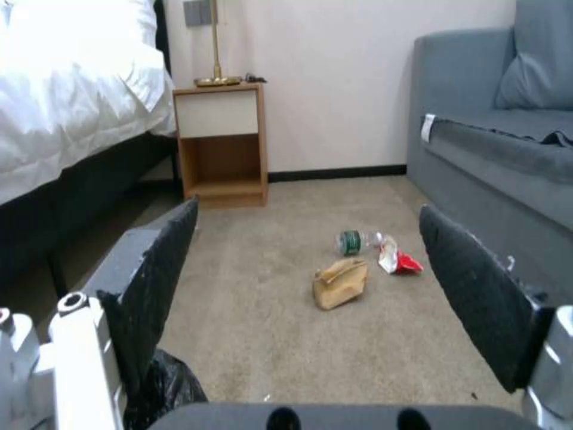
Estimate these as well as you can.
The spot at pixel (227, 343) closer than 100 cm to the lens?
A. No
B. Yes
B
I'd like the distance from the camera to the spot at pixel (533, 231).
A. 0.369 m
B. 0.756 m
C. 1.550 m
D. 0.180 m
B
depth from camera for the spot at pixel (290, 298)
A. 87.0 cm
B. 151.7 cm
A
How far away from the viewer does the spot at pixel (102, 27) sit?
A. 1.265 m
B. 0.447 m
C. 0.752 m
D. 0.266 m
A
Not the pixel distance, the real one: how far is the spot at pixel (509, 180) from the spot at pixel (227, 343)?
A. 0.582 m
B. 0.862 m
B
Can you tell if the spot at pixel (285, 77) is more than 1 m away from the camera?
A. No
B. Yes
B
